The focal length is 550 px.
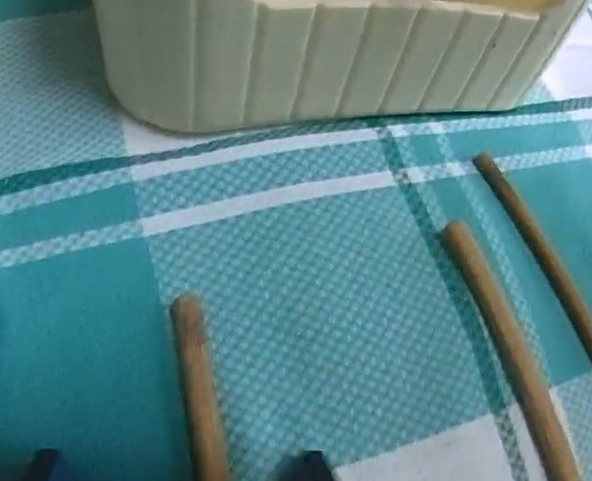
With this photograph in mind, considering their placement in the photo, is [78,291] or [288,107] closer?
[78,291]

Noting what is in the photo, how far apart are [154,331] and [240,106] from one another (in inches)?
2.65

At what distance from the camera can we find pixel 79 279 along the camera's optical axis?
0.430ft

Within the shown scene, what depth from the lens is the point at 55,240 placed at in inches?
5.32

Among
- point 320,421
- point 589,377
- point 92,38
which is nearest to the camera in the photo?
point 320,421

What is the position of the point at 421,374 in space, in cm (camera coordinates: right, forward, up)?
(3.3, 13.6, -3.3)

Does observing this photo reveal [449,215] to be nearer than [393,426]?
No

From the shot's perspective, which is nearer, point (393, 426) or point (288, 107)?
point (393, 426)

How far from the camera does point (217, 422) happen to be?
0.120 metres

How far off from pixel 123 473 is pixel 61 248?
6.1 cm

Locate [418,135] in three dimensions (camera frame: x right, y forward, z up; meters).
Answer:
(0.041, 0.175, 0.035)

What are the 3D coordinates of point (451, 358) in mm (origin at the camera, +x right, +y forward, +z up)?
(42, 140, -30)

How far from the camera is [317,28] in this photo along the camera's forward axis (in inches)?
5.29

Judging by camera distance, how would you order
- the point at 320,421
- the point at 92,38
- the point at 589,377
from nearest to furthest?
the point at 320,421, the point at 589,377, the point at 92,38

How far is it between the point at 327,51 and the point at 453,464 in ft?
0.362

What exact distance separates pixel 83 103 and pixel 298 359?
0.333ft

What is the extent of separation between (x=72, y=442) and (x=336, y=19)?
0.400ft

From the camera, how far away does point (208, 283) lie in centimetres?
13.8

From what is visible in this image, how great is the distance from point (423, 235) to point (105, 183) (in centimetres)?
9.1

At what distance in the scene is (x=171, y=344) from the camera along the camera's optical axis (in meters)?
0.128

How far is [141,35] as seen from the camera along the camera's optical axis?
13.1 cm

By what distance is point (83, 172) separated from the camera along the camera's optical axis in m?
0.146

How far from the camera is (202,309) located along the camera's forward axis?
0.134 m
